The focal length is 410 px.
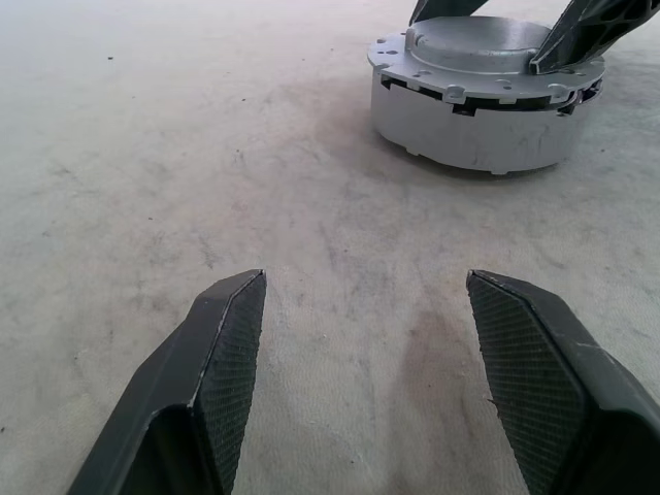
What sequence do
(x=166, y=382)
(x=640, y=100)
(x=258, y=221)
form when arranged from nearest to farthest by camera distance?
(x=166, y=382) < (x=258, y=221) < (x=640, y=100)

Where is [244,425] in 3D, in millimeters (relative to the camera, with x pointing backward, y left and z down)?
(-82, 17, 36)

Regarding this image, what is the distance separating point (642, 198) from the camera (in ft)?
0.47

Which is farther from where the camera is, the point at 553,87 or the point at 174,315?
the point at 553,87

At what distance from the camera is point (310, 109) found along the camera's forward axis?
0.659 feet

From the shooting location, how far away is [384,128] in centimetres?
17.0

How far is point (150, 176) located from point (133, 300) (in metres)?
0.06

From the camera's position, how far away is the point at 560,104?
13.5 centimetres

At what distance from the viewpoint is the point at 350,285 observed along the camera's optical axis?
0.11 metres

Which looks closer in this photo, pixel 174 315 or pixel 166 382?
pixel 166 382

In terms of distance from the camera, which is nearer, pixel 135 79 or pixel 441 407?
pixel 441 407

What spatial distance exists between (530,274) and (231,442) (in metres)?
0.09

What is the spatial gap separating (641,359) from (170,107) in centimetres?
21.0

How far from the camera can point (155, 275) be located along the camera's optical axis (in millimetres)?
116

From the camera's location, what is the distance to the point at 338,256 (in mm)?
123

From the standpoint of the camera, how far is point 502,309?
9.0cm

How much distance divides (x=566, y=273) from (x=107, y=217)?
0.480 feet

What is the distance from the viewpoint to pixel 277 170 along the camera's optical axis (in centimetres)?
15.8

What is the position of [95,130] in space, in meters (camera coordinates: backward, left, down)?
(-0.182, 0.106, -0.055)

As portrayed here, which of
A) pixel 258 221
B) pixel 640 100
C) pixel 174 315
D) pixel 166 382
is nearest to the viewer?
pixel 166 382

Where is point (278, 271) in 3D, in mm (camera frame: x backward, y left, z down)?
(-118, 14, 6)

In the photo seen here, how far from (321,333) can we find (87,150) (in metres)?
0.14

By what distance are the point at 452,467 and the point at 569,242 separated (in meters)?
0.08
